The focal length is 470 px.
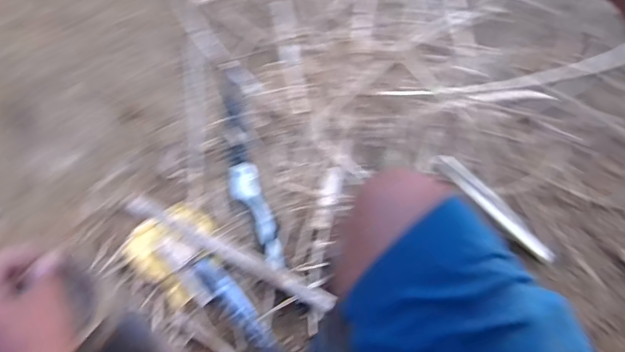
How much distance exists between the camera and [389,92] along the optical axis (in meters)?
1.11

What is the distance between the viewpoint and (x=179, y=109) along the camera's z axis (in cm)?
109.7

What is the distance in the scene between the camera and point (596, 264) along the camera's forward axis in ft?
3.18

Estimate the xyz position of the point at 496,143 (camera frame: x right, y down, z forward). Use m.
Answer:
(0.410, -0.073, 1.072)

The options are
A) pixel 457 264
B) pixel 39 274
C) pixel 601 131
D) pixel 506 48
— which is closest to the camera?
pixel 39 274

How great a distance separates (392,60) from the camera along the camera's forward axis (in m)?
1.14

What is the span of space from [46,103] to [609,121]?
1.33 meters

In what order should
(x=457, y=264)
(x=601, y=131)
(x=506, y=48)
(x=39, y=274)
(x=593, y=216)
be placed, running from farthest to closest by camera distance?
(x=506, y=48) > (x=601, y=131) > (x=593, y=216) > (x=457, y=264) > (x=39, y=274)

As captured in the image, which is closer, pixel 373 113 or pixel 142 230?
pixel 142 230

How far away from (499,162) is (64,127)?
993mm

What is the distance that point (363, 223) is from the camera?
52.3 centimetres

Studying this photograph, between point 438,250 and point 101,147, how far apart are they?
875 mm

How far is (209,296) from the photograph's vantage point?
88.6cm

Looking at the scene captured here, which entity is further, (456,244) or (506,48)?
(506,48)

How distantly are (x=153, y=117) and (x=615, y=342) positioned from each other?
42.07 inches

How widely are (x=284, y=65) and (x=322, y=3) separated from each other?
256 mm

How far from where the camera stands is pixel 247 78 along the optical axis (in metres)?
1.17

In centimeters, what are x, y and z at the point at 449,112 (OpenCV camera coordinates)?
(30.6, -14.2, 106.9)

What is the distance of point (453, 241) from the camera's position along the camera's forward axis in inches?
17.92

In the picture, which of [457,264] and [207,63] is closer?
[457,264]

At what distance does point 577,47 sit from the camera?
4.414ft

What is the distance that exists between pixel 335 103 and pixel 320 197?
241 mm

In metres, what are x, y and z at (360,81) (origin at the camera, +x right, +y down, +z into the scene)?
(0.113, -0.225, 1.131)
